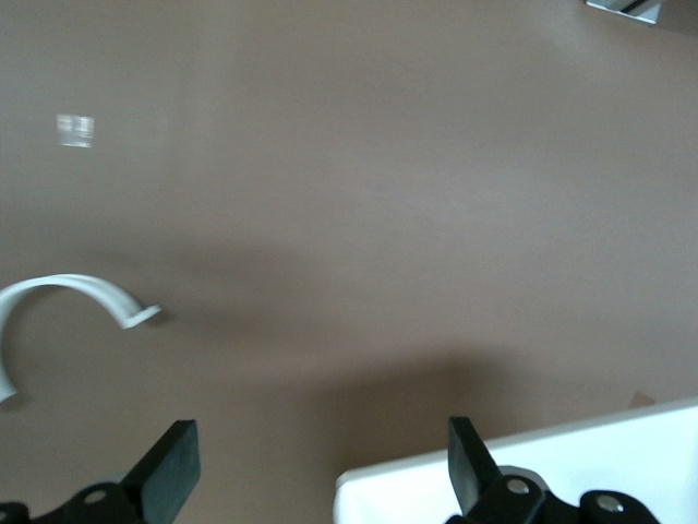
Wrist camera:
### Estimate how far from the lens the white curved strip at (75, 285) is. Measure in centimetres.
Roughly 41.9 centimetres.

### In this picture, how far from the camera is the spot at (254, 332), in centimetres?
Roughly 45.4 centimetres.

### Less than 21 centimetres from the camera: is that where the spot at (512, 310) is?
No.

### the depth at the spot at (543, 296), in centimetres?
Roughly 48.1 centimetres.

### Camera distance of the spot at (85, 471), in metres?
Roughly 0.453 metres.

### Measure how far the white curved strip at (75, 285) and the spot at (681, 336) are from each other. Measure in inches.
Roughly 26.8 inches.

